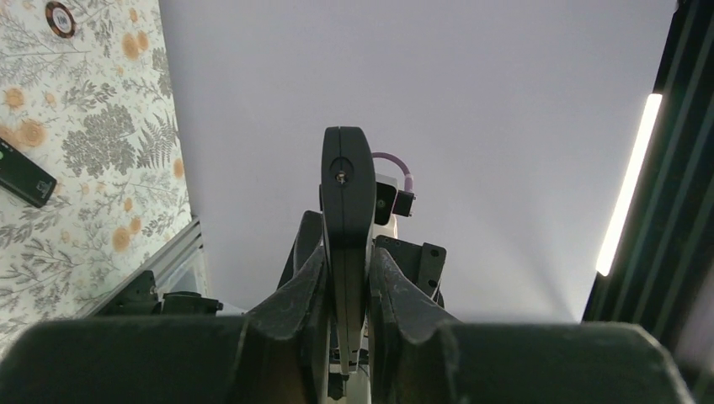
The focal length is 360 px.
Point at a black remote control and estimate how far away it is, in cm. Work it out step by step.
Location: (25, 180)
Edge pixels: (9, 190), (31, 160)
Size in pixels = √((31 - 9)² + (190 - 160)²) = 37 px
Physical size ≈ 3.7 cm
Depth = focal length · physical size / size in pixels = 360 · 3.7 / 37 = 36.0 cm
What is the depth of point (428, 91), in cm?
71.9
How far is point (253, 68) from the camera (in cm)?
71.4
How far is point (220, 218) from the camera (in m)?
0.829
